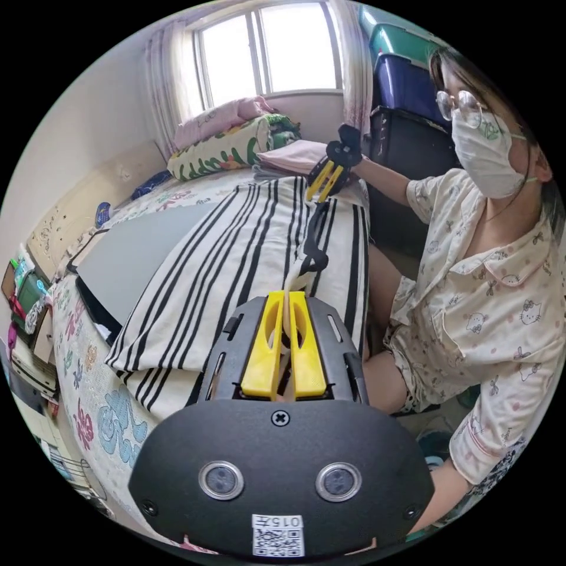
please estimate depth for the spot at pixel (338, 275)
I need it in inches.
Depth: 14 in.

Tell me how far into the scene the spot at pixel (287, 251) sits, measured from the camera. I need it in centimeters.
Estimated at 40 cm.

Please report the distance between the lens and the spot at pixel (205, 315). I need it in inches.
13 in, roughly.

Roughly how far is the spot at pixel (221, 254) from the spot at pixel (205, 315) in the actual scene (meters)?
Approximately 0.18 m.

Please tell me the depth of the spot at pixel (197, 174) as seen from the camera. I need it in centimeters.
It's 127 cm away.

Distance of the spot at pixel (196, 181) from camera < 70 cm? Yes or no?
No.

